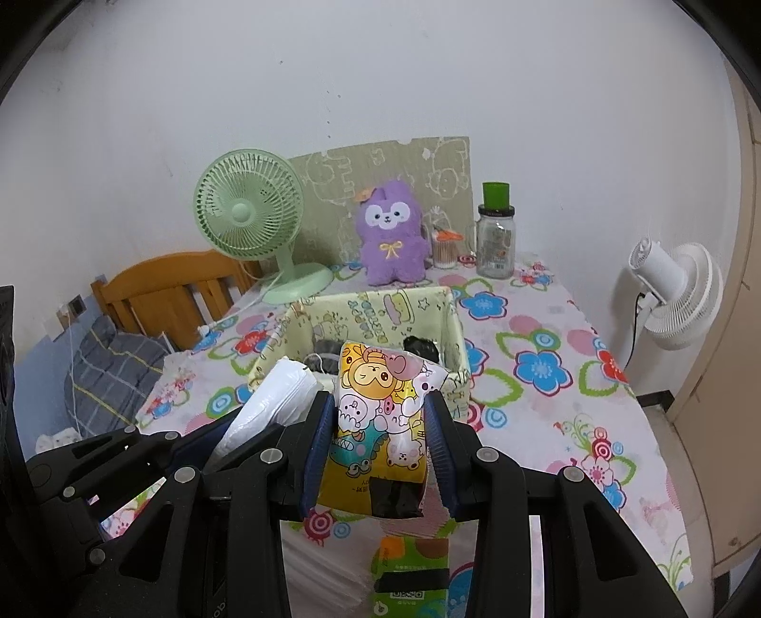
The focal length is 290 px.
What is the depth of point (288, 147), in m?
0.562
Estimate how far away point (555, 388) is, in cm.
29.7
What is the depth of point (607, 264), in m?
0.598
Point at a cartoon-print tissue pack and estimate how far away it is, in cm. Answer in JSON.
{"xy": [374, 473], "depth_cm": 10.8}
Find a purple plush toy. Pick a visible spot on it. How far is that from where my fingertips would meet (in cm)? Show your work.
Where the fingertips would meet: at (380, 406), depth ≈ 12.9 cm
Purple plush toy: at (395, 249), depth ≈ 54.5 cm
Ahead = object depth − fingertip depth = 54.5 − 12.9 = 41.6 cm
Right of the fingertips ≈ 3.1 cm
Down from the fingertips ≈ -18.1 cm
Distance = √(ahead² + right² + down²) = √(41.6² + 3.1² + (-18.1)²) = 45.5 cm
